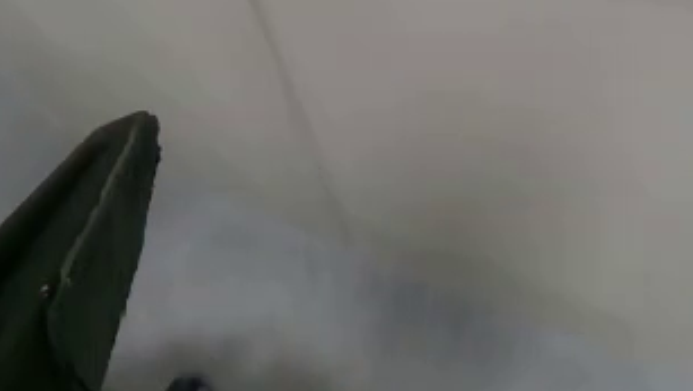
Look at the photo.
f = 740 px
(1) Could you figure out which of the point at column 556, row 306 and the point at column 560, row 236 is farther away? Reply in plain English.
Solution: The point at column 556, row 306 sits farther back.
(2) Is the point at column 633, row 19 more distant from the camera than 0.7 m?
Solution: no
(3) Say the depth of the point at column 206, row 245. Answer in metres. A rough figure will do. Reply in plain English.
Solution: Roughly 0.97 m.
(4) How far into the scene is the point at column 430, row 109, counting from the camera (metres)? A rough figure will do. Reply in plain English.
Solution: Looks like 0.48 m.
